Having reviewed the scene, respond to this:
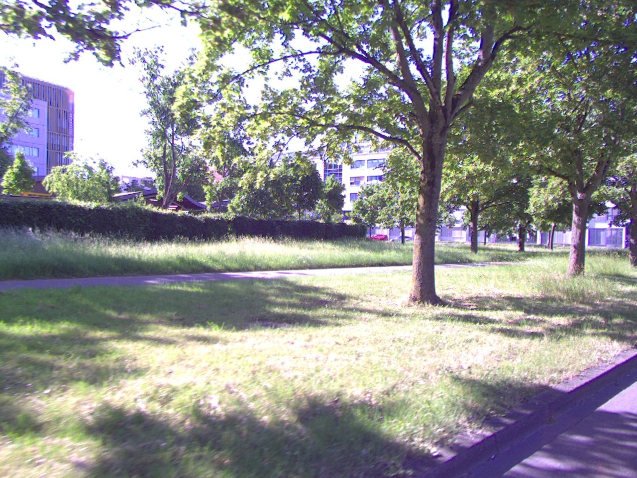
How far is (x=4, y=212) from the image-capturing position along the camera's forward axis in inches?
857

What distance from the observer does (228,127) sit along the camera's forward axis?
10.5 m

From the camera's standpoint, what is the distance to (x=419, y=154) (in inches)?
412

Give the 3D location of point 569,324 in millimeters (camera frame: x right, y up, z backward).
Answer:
(3805, -1250, -8009)

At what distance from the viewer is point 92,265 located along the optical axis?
43.5 feet

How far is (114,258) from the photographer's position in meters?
13.9

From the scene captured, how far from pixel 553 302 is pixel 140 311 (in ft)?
26.3

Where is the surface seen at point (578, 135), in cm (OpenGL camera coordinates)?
(738, 285, -1499)

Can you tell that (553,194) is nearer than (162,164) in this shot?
Yes

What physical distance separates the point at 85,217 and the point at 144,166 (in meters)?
20.2

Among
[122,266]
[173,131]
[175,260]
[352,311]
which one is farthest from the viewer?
[173,131]

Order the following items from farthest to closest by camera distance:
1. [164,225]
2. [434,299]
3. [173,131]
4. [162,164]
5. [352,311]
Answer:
[162,164], [173,131], [164,225], [434,299], [352,311]

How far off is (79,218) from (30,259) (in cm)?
1401

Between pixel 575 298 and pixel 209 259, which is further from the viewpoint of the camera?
pixel 209 259

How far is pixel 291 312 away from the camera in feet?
28.1

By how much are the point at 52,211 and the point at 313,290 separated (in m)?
18.5

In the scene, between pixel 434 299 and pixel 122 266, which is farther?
pixel 122 266

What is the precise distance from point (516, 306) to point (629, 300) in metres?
2.96

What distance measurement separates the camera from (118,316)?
7644mm

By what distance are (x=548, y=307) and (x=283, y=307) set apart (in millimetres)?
5031

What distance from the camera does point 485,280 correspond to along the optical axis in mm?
14404

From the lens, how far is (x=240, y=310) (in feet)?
28.2

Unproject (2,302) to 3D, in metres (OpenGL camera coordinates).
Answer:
(-5.20, -1.02, -7.65)
